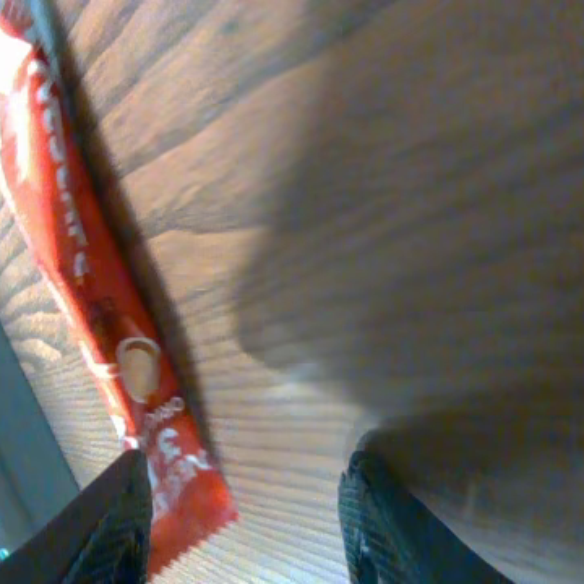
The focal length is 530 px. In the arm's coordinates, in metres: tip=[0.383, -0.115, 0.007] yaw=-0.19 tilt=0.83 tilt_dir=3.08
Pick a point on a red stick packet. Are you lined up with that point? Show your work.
Red stick packet: pixel (31, 148)
Where the gripper would land if lowered vertically: (298, 434)
Error right in the picture ~ -0.073 m
Error up in the picture ~ 0.043 m
Picture right, in the arm's axes = (cos(yaw), sin(yaw)) = (cos(-0.19), sin(-0.19)) = (0.982, -0.189)
Picture up, in the arm's axes = (-sin(yaw), cos(yaw)) = (0.189, 0.982)
Move = error right * picture right + error up * picture up = -0.073 * (0.982, -0.189) + 0.043 * (0.189, 0.982) = (-0.064, 0.056) m
Target = tip + move = (0.383, -0.115) + (-0.064, 0.056) = (0.319, -0.059) m
Distance to move = sqrt((-0.064)**2 + 0.056**2) = 0.085 m
Lined up (within 0.02 m)? 0.085 >= 0.02, so no
